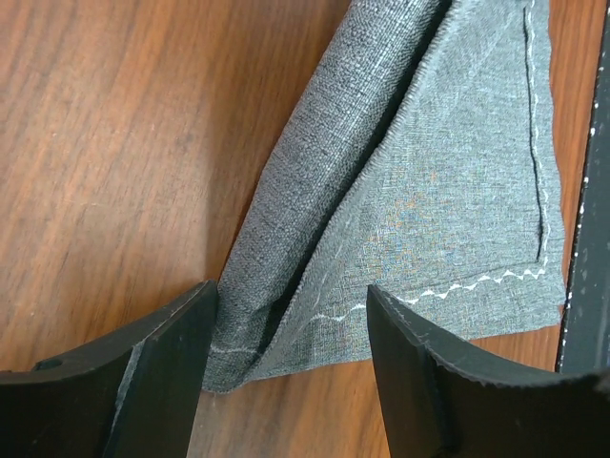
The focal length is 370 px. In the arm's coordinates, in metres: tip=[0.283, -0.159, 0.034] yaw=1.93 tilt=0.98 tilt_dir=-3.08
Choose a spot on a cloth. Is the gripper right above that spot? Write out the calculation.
Cloth: at (410, 180)
Going straight down, the gripper lands at: (290, 293)
Error right in the picture ~ 0.080 m
Error up in the picture ~ 0.057 m
Picture right, in the arm's axes = (cos(yaw), sin(yaw)) = (cos(1.93), sin(1.93)) = (-0.352, 0.936)
Picture up, in the arm's axes = (-sin(yaw), cos(yaw)) = (-0.936, -0.352)
Move = error right * picture right + error up * picture up = 0.080 * (-0.352, 0.936) + 0.057 * (-0.936, -0.352) = (-0.082, 0.055) m
New position = tip + move = (0.283, -0.159) + (-0.082, 0.055) = (0.201, -0.104) m
Length of the move = sqrt((-0.082)**2 + 0.055**2) = 0.099 m
Lined up (within 0.02 m)? 0.099 >= 0.02, so no
